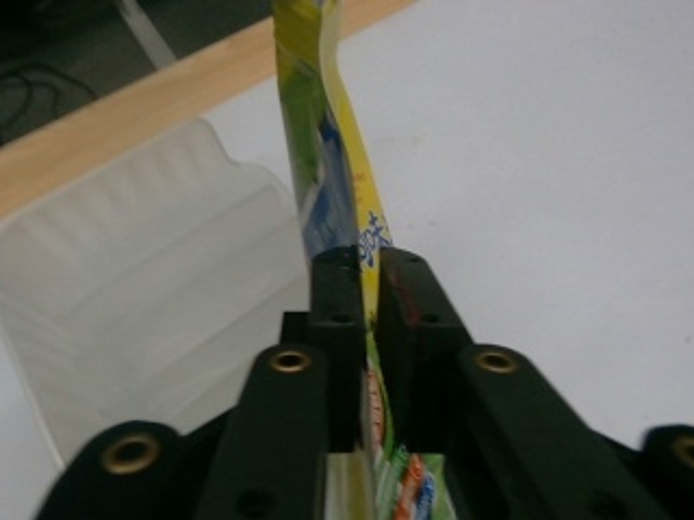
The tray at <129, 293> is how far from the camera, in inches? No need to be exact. It's about 10 inches away.
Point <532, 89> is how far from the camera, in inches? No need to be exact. It's about 14 inches away.
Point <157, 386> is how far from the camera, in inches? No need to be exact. It's about 10 inches away.
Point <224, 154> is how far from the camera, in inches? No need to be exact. It's about 10 inches away.
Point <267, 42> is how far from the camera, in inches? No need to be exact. It's about 17 inches away.
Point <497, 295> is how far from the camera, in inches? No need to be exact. It's about 11 inches away.
